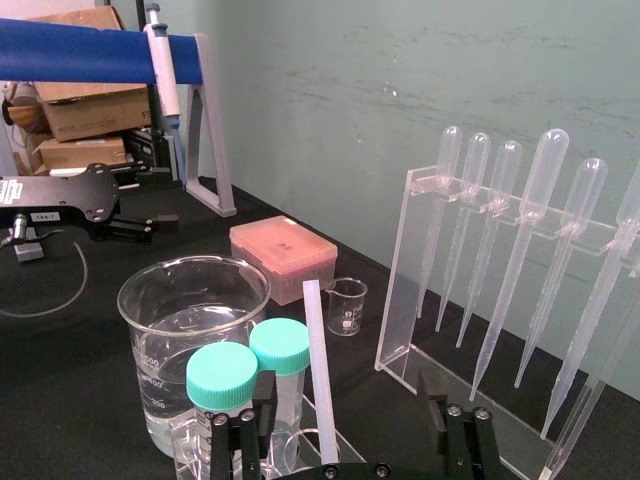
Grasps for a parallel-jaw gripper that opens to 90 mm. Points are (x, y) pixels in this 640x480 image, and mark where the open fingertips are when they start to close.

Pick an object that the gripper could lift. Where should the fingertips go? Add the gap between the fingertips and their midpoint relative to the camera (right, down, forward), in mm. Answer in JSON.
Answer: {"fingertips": [[316, 306], [373, 314]], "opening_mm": 61, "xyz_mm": [22, 67, 413]}

